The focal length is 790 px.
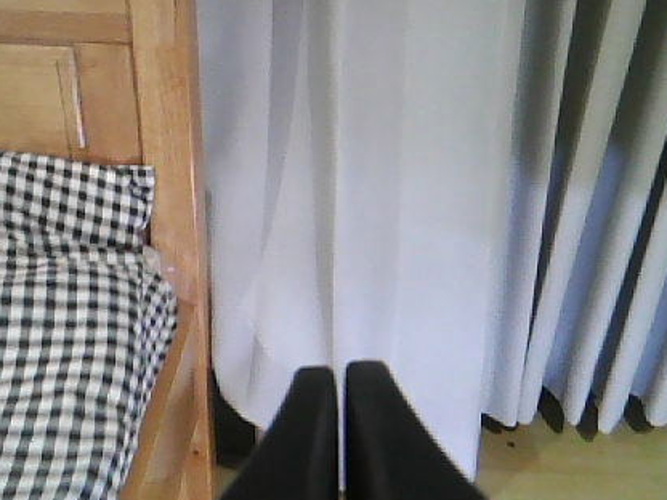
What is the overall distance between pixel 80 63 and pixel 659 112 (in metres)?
0.777

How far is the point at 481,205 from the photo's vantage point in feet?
3.492

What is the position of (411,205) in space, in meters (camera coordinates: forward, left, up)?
(1.072, -0.106, 0.060)

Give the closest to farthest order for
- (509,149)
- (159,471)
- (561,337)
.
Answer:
(159,471) < (509,149) < (561,337)

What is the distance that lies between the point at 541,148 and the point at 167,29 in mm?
559

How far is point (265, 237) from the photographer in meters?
1.095

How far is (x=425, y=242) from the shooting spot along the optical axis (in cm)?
109.0

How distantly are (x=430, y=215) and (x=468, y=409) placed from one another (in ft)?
1.028

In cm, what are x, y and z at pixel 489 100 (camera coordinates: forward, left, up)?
(100.4, -19.9, 19.1)

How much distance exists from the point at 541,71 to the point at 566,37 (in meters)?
0.059

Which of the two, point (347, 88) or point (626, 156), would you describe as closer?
point (347, 88)

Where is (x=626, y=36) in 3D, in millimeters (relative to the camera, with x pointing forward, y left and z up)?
(1065, -393, 288)

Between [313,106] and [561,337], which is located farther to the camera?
[561,337]

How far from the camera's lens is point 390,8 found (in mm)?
956

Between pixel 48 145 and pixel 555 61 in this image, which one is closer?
pixel 48 145

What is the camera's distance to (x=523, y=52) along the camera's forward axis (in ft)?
3.427

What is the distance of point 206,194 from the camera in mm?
1057

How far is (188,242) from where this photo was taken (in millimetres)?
1002

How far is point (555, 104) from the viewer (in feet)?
3.599

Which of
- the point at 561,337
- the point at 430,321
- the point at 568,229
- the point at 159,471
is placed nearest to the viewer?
the point at 159,471

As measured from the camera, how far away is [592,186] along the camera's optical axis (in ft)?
3.852

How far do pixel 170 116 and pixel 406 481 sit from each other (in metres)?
0.869

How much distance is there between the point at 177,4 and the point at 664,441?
1.147m
